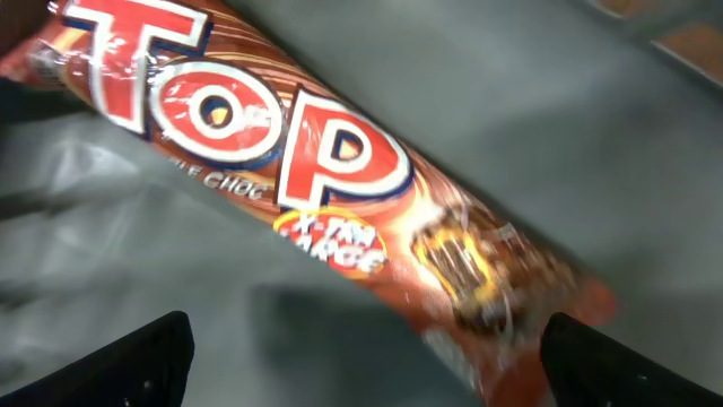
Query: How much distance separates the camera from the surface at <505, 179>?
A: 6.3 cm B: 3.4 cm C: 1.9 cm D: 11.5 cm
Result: D: 11.5 cm
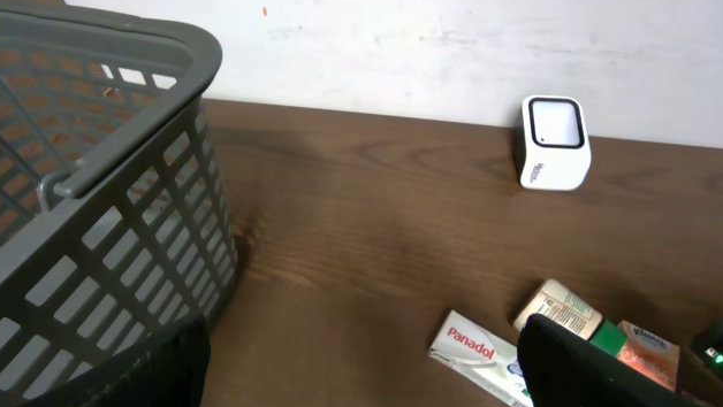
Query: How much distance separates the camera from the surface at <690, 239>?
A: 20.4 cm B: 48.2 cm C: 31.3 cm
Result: B: 48.2 cm
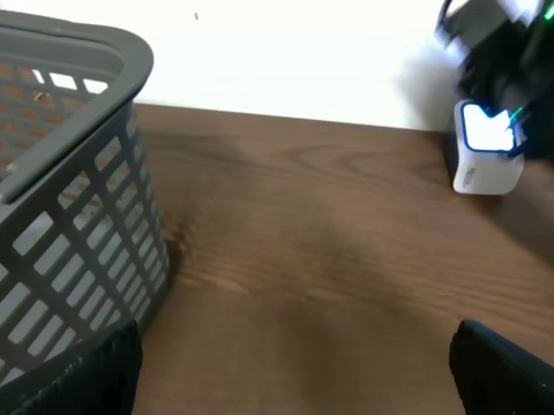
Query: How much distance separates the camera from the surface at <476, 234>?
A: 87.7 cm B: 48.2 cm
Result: B: 48.2 cm
